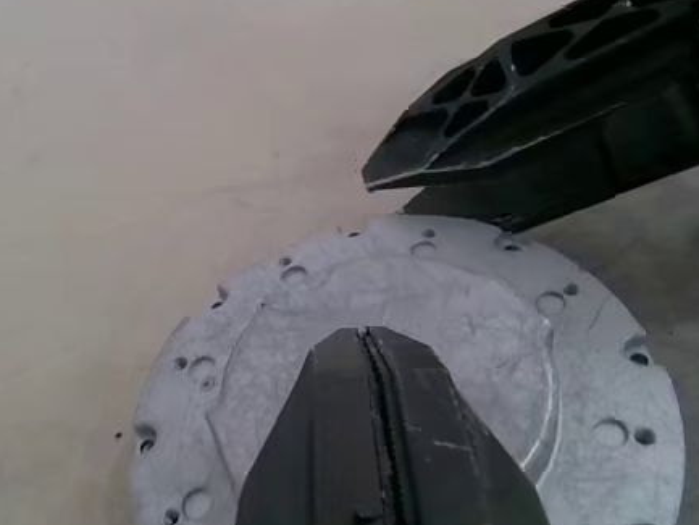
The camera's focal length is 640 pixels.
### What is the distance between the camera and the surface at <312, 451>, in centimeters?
Its depth is about 6.6 cm.

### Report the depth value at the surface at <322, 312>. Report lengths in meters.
0.124 m.

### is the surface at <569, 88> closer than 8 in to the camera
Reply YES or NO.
YES.

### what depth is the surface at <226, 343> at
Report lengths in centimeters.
The camera is 12.3 cm from the surface at <226, 343>.

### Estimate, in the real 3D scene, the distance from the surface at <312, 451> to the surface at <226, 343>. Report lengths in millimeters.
Close to 61 mm.

